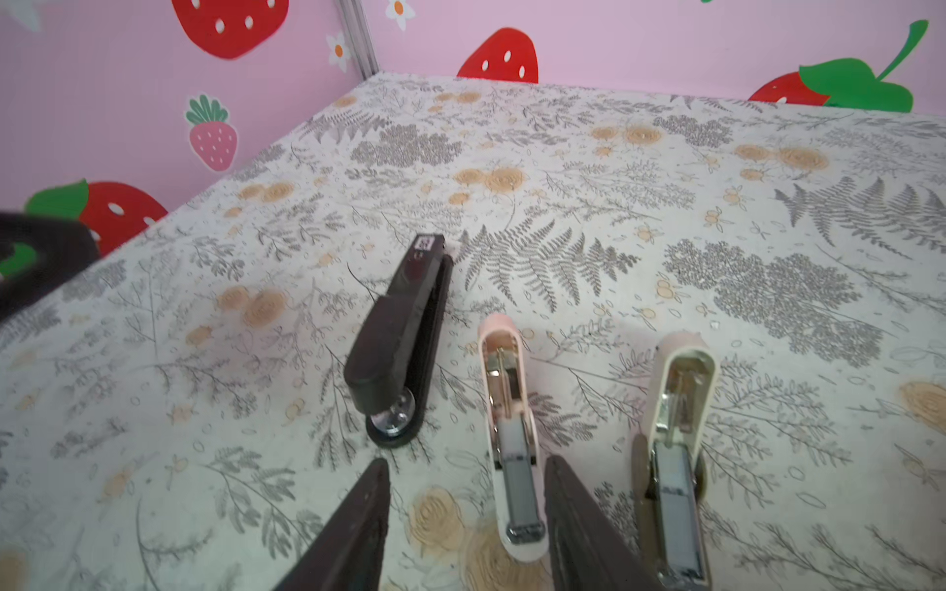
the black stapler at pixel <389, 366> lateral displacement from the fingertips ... Left by 3.9 cm.
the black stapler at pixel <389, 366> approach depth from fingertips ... 7.6 cm.
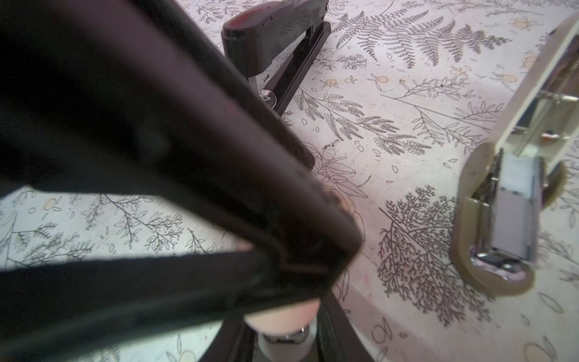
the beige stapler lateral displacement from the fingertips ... Right by 10.6 cm.
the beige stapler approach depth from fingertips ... 2.1 cm.
